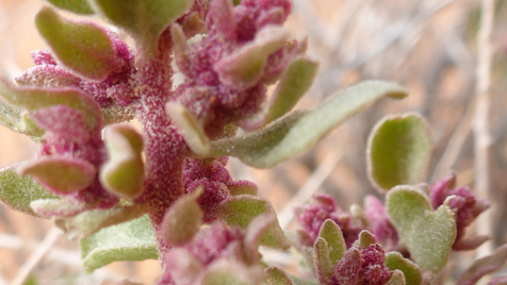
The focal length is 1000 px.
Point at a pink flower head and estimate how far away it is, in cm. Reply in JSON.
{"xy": [236, 58], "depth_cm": 7.9}
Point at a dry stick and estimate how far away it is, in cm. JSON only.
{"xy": [484, 100], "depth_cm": 18.0}
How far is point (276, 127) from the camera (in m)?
0.085
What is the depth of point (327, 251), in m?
0.101
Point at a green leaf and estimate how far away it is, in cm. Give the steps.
Location: (304, 125)
Endpoints: (216, 154), (399, 86)
Span in the image = √((399 − 216)² + (154 − 86)²) = 195 px
True span ≈ 1.6 cm
Depth = focal length × true span / span in the image = 1000 × 1.6 / 195 = 8.2 cm
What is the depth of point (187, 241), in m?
0.085
